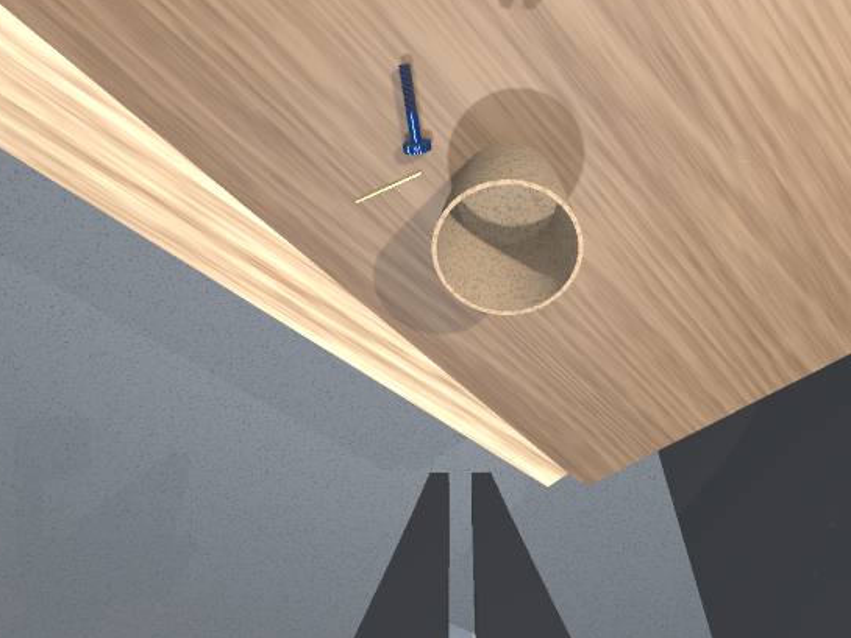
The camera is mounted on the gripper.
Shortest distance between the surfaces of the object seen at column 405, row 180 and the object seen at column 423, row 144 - 1.7 centimetres
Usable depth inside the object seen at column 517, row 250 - 8.1 centimetres
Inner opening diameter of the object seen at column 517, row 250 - 8.3 centimetres
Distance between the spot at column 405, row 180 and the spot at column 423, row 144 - 3.6 centimetres
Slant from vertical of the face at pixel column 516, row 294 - 4°
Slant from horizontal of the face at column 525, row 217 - 0°
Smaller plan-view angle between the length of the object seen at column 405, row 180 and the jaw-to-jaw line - 25°
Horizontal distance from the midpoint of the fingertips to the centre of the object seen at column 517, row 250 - 2.9 centimetres
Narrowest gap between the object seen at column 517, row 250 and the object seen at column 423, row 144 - 2.4 centimetres
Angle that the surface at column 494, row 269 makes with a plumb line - 5°
